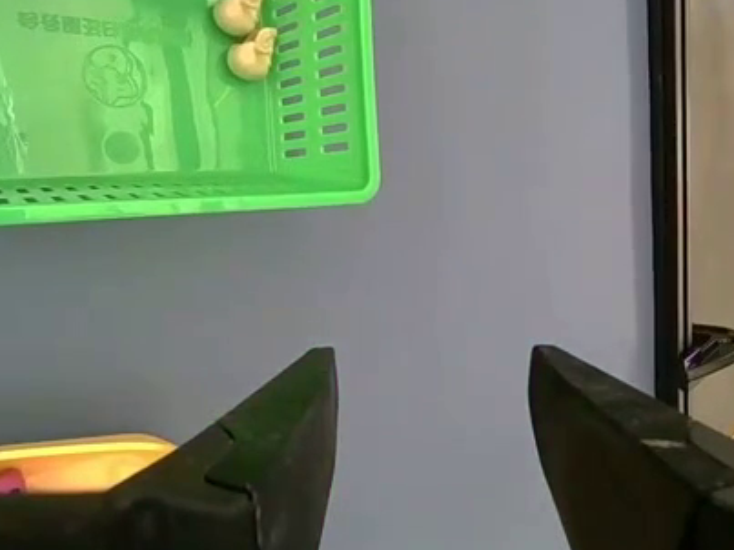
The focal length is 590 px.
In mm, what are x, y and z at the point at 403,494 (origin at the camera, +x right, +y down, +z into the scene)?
(19, 113, 303)

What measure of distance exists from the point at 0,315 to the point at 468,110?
0.235 metres

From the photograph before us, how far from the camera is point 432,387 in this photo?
310 mm

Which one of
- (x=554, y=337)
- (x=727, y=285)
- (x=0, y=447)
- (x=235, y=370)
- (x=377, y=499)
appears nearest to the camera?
(x=0, y=447)

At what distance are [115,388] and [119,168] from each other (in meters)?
0.082

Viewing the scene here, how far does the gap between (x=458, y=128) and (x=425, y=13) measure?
0.058m

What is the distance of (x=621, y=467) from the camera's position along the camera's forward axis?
0.073 m

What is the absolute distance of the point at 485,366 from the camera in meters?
0.331

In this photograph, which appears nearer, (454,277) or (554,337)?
(454,277)

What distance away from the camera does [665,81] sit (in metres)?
0.401

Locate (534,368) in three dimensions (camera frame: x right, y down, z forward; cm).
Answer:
(2.9, 1.6, 10.3)

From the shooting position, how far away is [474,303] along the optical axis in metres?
0.324

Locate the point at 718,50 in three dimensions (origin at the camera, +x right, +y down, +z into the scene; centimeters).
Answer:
(130.3, -83.2, 217.0)

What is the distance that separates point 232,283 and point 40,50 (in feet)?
0.348

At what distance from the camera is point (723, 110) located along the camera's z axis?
2207mm

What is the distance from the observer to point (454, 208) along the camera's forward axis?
31.3cm

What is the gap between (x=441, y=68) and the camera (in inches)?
11.92

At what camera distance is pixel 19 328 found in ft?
0.666

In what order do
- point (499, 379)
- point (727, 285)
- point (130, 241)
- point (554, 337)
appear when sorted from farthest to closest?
point (727, 285) > point (554, 337) > point (499, 379) > point (130, 241)

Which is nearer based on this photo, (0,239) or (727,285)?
(0,239)

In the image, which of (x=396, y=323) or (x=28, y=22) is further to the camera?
(x=396, y=323)

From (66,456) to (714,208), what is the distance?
2.479 metres

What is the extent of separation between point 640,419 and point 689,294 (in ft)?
1.325
